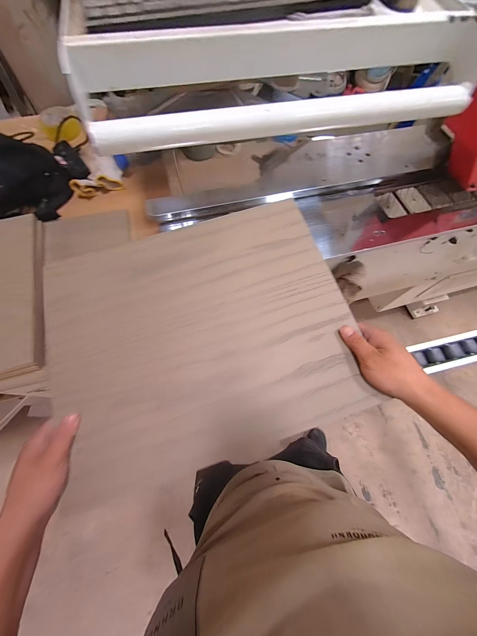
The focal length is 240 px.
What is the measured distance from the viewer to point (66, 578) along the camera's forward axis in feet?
3.190

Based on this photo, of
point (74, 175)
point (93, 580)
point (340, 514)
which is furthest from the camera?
point (93, 580)

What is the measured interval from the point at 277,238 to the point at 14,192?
0.666 meters

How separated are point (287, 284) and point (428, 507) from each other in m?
1.484

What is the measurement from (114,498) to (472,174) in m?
1.663

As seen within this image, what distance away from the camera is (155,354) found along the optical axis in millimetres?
342

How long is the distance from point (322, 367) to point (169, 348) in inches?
8.68

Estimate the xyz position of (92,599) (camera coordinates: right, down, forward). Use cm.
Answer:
(-58.4, 112.9, 94.4)

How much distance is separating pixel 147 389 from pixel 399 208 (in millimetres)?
677

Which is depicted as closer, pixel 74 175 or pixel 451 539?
pixel 74 175

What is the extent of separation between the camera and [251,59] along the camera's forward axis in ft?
1.284

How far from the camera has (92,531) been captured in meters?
1.043

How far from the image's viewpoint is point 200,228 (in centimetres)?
40.4

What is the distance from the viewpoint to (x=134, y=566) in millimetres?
982

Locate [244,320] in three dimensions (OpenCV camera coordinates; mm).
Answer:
(9, 4, 353)

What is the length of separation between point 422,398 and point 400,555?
0.165 meters

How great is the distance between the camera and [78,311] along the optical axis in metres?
0.363

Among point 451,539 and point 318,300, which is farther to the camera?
point 451,539

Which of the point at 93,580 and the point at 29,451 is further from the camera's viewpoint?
the point at 93,580

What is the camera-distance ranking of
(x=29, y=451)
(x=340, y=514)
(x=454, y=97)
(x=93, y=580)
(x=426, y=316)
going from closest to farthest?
(x=340, y=514) → (x=29, y=451) → (x=454, y=97) → (x=93, y=580) → (x=426, y=316)

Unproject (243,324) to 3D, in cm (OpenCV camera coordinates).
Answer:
(0.8, 0.9, 35.1)

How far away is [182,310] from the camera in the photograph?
14.50 inches

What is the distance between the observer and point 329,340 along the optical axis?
0.342 m
